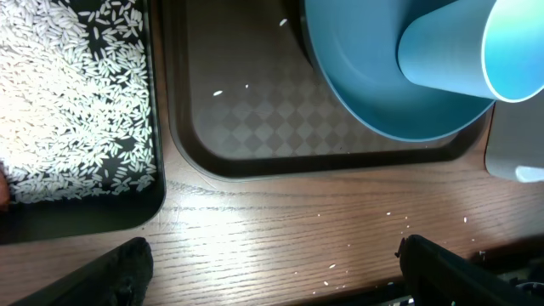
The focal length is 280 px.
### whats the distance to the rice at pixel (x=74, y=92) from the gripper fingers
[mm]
Something like 168 mm.

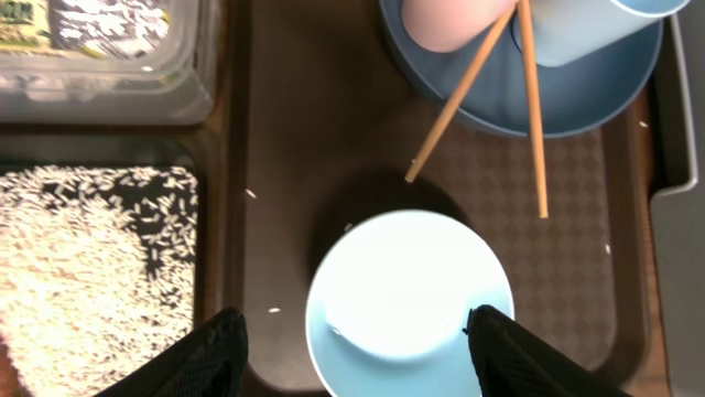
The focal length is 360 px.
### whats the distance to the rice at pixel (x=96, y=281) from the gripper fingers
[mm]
Something like 198 mm.

